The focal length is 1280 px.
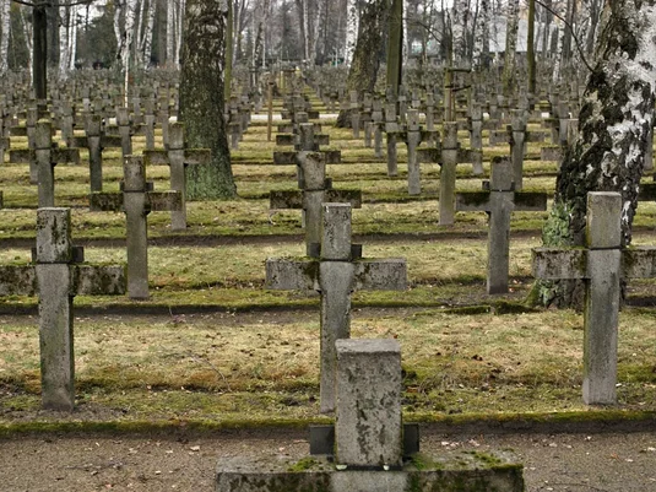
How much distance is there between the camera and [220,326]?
9832mm

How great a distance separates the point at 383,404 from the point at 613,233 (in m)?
3.95

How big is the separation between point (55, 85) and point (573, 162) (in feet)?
123

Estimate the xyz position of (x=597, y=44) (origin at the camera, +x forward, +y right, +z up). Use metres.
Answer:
(9.56, 2.02, 1.50)

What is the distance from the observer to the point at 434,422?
7.12 m

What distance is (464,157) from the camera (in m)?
16.1

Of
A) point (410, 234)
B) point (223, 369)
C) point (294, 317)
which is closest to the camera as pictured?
point (223, 369)

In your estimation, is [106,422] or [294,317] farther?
[294,317]

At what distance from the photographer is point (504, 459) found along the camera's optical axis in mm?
3785

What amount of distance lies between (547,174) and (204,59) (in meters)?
6.89

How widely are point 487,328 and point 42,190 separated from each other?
755 centimetres

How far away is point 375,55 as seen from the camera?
31.9 meters

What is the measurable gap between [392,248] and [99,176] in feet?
17.8

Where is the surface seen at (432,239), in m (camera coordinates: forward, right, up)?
(14.51, 1.18, 0.07)

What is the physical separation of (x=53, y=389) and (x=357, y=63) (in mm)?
25345

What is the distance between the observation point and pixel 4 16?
50368mm

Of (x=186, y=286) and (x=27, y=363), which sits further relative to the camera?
(x=186, y=286)

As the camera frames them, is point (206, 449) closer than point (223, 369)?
Yes

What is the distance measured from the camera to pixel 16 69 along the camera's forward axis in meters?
66.0

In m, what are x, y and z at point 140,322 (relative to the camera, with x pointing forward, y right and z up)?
(10.34, -1.52, -0.61)

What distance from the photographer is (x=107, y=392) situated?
26.1 feet

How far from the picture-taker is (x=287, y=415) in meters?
7.40

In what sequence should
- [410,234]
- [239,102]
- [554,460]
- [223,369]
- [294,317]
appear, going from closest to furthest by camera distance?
[554,460] → [223,369] → [294,317] → [410,234] → [239,102]
